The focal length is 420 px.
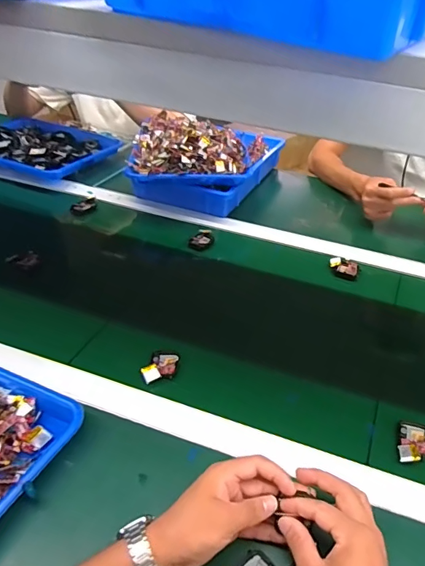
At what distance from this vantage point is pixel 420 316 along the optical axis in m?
0.97

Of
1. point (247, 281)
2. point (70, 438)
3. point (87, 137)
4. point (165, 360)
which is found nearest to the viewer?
point (70, 438)

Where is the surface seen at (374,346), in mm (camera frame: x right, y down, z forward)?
(473, 182, 1160)

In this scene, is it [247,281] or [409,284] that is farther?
[247,281]

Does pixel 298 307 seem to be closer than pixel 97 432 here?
No

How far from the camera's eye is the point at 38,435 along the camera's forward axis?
1.663 ft

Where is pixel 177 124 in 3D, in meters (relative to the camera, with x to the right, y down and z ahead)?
(-0.066, -0.344, 0.946)

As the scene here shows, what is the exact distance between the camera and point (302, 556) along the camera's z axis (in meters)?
0.34

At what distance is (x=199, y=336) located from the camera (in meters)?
1.36

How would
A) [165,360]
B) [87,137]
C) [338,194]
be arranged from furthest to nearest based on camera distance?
[87,137]
[338,194]
[165,360]

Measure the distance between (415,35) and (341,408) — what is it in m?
0.43

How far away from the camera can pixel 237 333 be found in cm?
137.4

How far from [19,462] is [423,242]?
2.627ft

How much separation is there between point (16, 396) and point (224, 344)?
87.0cm

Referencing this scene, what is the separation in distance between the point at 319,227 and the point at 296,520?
1.919 ft

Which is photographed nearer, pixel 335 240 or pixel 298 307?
pixel 335 240

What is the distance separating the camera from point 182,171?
83.4 cm

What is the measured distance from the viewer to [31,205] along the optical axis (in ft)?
3.76

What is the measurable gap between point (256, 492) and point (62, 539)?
0.20 metres

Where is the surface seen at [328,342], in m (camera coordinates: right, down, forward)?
(0.384, 0.192, 1.326)

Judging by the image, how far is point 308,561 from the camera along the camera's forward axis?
0.34 meters

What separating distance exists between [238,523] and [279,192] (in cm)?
82.3

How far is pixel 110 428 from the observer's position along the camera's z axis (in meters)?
0.52
